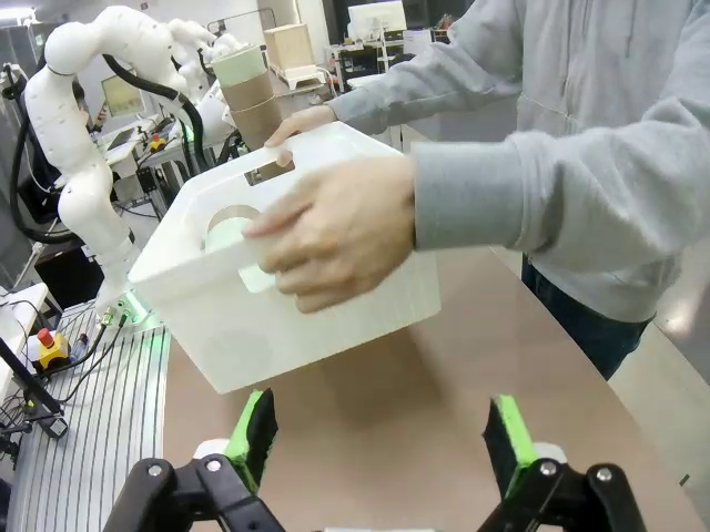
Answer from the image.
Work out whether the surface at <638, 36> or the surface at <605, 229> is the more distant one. surface at <638, 36>
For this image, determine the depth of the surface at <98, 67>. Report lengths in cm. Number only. 304.8
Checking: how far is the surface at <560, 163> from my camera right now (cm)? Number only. 25.1
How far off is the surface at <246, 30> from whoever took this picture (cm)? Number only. 486.2
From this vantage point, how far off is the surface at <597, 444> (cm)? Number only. 38.7
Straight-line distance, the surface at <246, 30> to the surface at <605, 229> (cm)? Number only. 605.5
